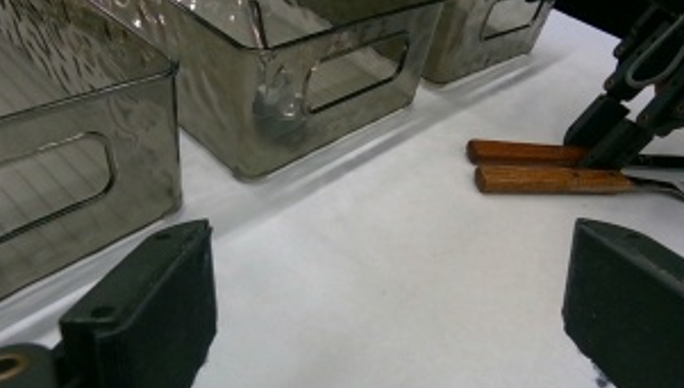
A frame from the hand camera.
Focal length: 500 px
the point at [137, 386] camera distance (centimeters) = 6.7
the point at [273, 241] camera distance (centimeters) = 23.8
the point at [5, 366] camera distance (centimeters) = 6.2
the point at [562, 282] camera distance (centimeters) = 24.7
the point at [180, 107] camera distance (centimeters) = 27.6
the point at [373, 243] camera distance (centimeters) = 24.6
